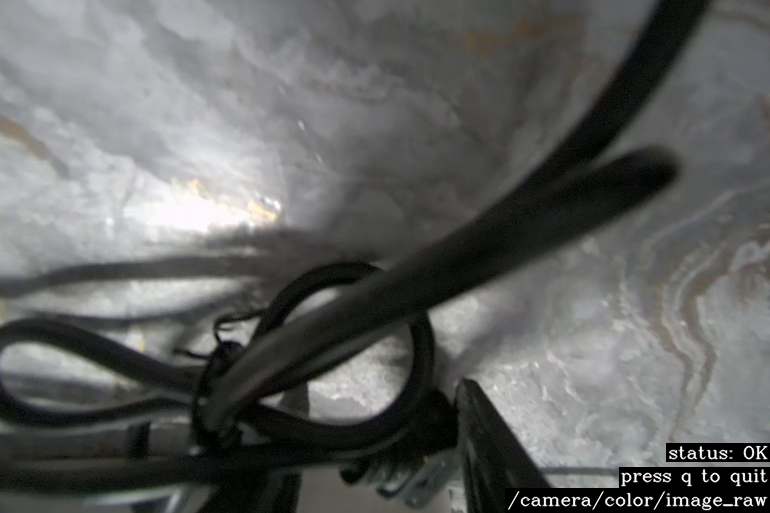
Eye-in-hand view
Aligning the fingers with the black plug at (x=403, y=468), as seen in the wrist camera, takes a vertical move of 0.4 in down.
